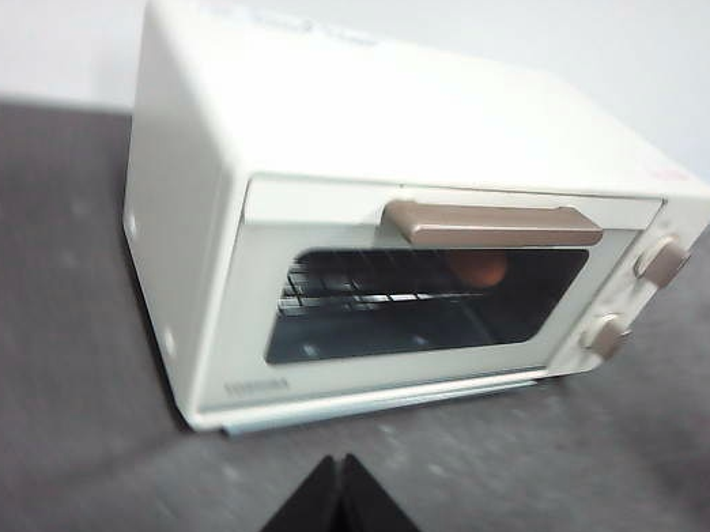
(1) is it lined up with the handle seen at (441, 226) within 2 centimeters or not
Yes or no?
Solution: No
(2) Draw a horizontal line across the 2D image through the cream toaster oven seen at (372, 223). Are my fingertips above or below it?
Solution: Below
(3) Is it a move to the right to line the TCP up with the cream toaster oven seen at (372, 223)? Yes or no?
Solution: Yes
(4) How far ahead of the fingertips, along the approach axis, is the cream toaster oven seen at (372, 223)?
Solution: 211 millimeters
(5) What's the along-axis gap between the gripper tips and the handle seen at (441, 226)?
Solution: 195 millimeters
